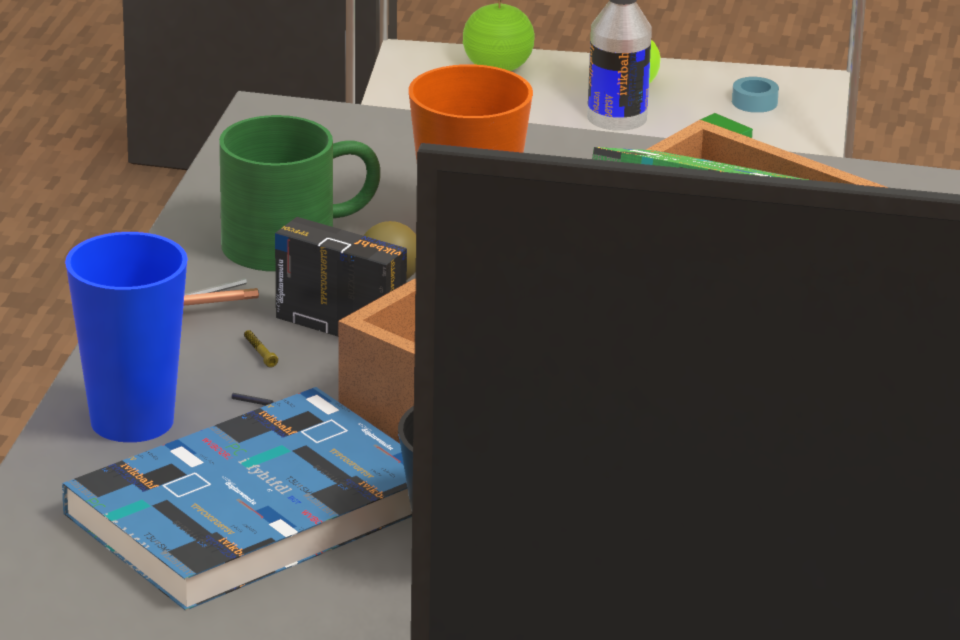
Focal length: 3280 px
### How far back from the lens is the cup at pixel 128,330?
The camera depth at the cup at pixel 128,330 is 199 centimetres.

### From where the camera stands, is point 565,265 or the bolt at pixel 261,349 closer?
In this photo, of point 565,265 and the bolt at pixel 261,349, the one closer to the camera is point 565,265.

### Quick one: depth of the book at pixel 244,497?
From the lens, the book at pixel 244,497 is about 194 centimetres away.

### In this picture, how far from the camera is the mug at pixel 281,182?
The distance from the camera to the mug at pixel 281,182 is 220 centimetres.

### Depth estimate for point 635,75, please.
The distance between the camera and point 635,75 comes out to 337 centimetres.

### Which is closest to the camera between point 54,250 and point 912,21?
Looking at point 54,250 and point 912,21, what sits nearer the lens is point 54,250.

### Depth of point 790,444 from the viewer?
The z-distance from the camera to point 790,444 is 146 centimetres.

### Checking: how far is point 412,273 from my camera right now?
The camera depth at point 412,273 is 221 centimetres.

